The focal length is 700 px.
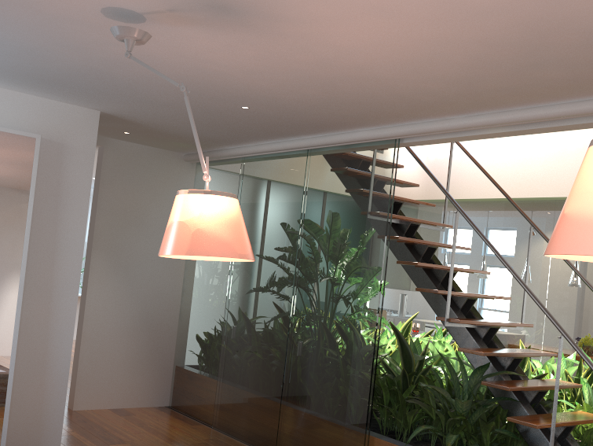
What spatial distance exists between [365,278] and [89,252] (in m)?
2.74

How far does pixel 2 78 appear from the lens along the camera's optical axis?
4.35m

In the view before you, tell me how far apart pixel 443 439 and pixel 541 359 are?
206 centimetres

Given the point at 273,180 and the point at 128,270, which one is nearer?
the point at 273,180

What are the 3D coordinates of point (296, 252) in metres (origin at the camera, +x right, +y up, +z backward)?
(0.00, -0.22, -5.16)

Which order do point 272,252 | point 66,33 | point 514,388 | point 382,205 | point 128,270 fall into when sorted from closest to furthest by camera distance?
point 66,33 → point 514,388 → point 382,205 → point 272,252 → point 128,270

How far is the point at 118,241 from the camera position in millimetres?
6209

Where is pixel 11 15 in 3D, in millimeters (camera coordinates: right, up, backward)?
(-1227, 893, -3117)

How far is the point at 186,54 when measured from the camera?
3.38 meters

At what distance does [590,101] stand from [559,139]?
3.02m

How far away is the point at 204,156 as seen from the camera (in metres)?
6.25

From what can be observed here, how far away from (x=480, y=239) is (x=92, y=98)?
3994 mm

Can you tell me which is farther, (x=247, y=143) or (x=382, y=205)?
(x=247, y=143)

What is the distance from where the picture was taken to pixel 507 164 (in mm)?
6547

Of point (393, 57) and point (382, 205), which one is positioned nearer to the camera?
point (393, 57)

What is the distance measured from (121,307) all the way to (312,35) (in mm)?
4007

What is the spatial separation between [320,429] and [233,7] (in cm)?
301

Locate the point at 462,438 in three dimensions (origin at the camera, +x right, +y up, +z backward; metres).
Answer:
(0.97, -1.26, -4.01)

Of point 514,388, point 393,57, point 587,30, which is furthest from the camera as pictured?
point 514,388

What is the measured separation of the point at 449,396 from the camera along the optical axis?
3.96 m

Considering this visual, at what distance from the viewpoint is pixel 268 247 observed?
17.9 feet

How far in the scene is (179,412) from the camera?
628cm

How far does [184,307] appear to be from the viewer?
21.3ft
